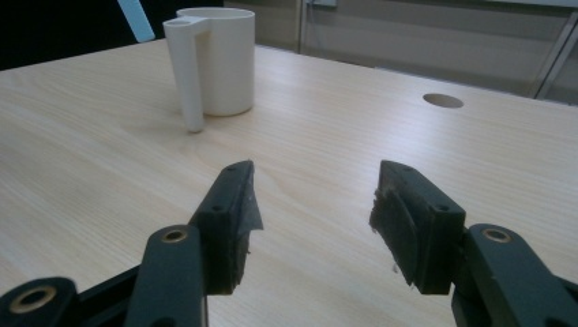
From the viewpoint of this photo, point 464,53 is 1.4 m away.
Of point 342,48 and point 40,38, the camera is closer to point 40,38.
distance from point 464,53 to point 98,44 is roughly 1.5 m
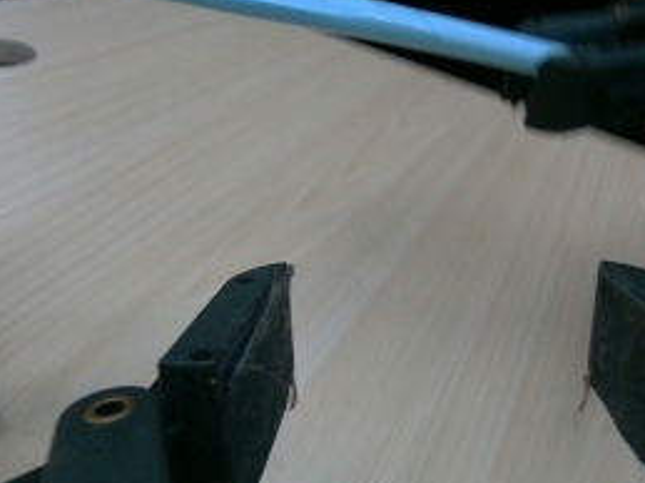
From the viewpoint of this photo, point 200,262 is 0.3 m away.
Of point 265,357 and point 404,115, the camera is closer to point 265,357.
distance from point 265,357 to point 200,262 is roughly 0.2 m
